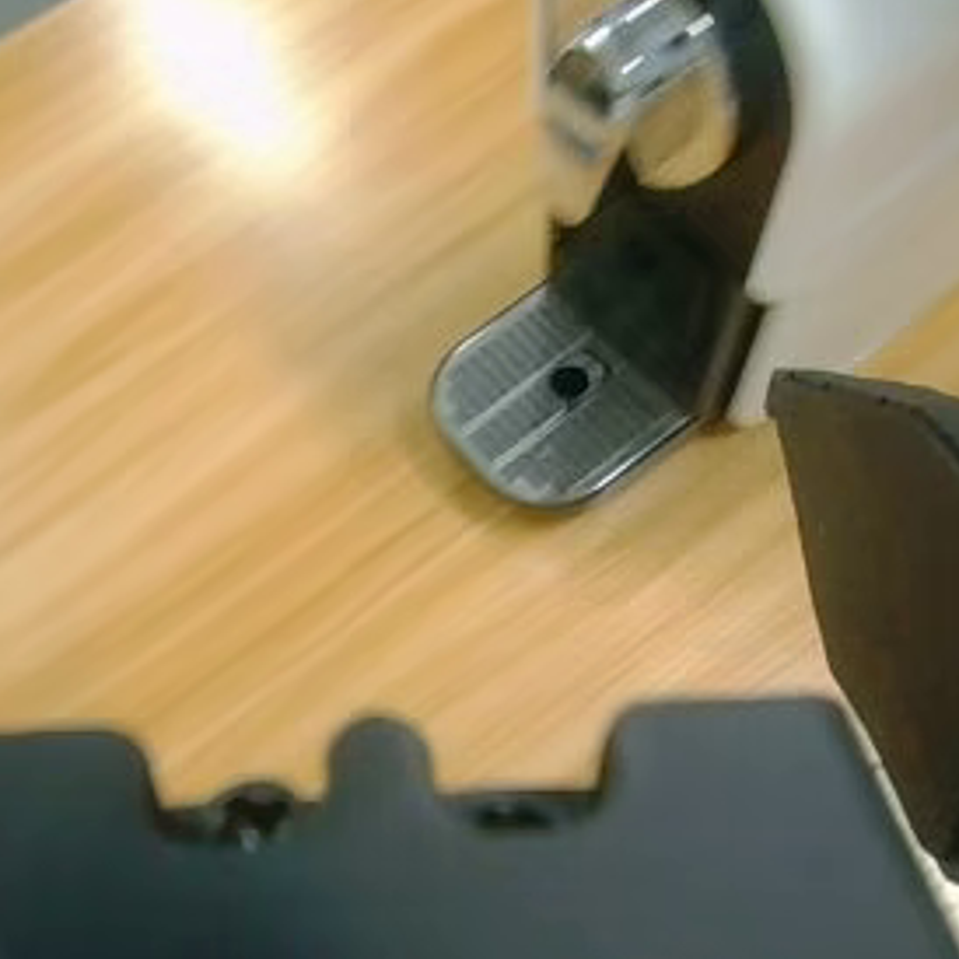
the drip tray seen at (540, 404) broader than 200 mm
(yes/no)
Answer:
No.
